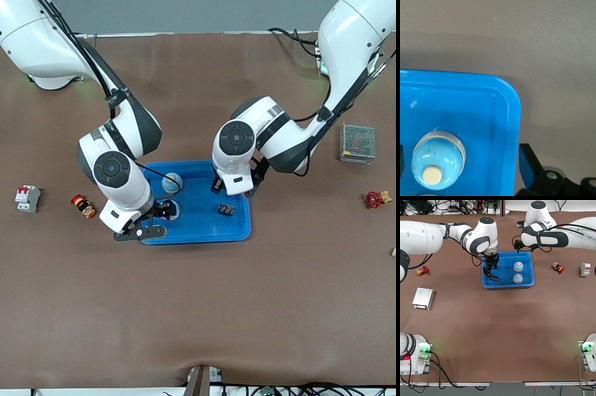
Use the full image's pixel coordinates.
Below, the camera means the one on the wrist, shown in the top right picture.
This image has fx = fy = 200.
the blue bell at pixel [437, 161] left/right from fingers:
2.9 centimetres to the left.
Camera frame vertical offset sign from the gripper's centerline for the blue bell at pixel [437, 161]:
Down.
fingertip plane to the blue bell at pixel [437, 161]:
4.4 centimetres.
